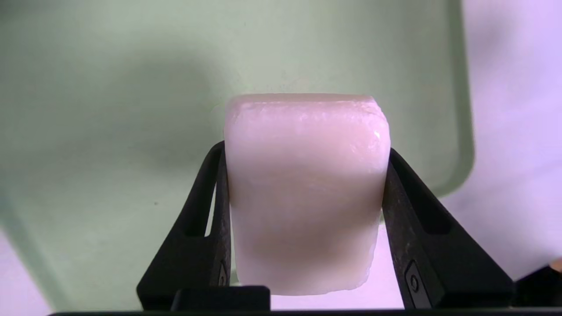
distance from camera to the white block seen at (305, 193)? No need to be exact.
About 11 cm
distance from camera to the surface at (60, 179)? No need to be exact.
About 20 cm
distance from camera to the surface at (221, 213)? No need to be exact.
About 10 cm
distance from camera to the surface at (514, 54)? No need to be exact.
About 29 cm
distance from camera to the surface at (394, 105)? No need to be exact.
About 26 cm
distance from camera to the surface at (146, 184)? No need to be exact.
About 21 cm
